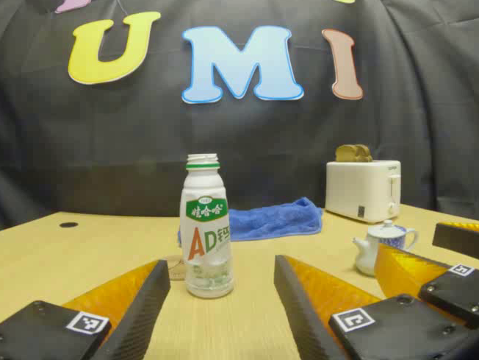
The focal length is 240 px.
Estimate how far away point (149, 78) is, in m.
0.669
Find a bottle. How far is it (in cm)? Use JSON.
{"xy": [206, 230], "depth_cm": 25.2}
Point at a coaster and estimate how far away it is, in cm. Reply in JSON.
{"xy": [177, 267], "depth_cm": 35.9}
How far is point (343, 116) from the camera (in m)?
0.724
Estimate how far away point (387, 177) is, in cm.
49.4
